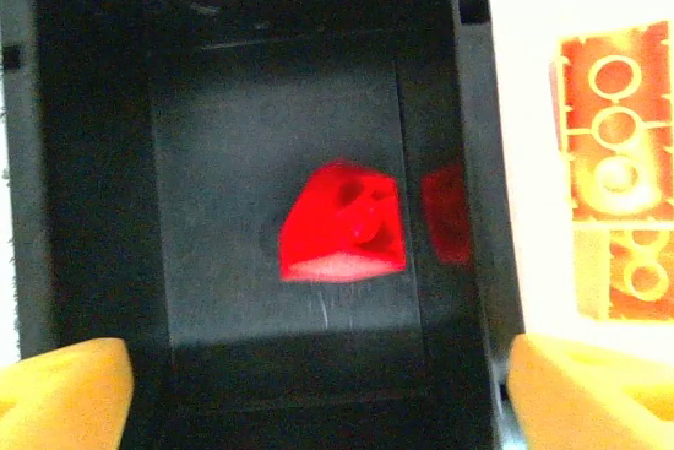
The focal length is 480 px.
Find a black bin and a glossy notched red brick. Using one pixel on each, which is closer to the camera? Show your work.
Black bin: at (202, 53), depth ≈ 18.9 cm
Glossy notched red brick: at (341, 232), depth ≈ 16.1 cm
Comparison: 16.1 < 18.9
Answer: glossy notched red brick
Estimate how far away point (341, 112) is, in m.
0.188
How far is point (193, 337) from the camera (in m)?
0.186
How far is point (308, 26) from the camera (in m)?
0.179
